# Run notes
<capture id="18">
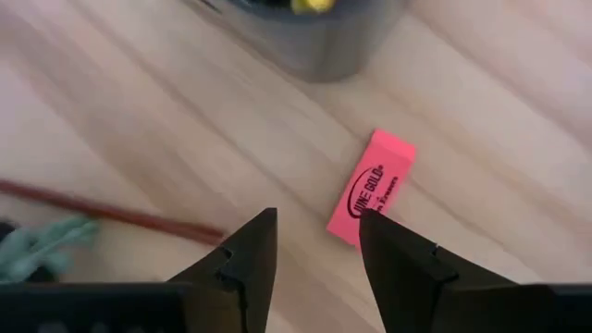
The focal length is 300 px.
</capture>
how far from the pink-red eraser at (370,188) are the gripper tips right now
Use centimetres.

3.7 centimeters.

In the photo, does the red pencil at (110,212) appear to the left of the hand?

Yep.

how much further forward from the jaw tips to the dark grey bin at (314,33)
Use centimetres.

6.0 centimeters.

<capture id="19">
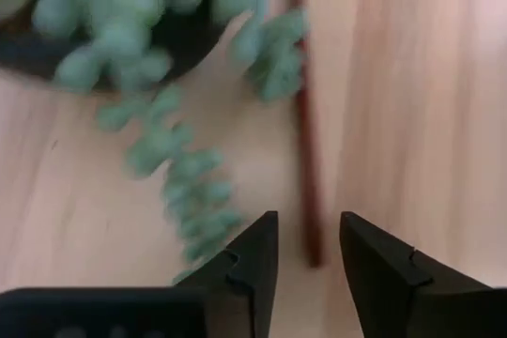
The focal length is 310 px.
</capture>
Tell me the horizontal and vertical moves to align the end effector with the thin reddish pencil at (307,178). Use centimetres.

Left: 0.1 centimeters / up: 1.0 centimeters.

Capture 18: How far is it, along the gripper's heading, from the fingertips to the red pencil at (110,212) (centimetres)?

4.3 centimeters.

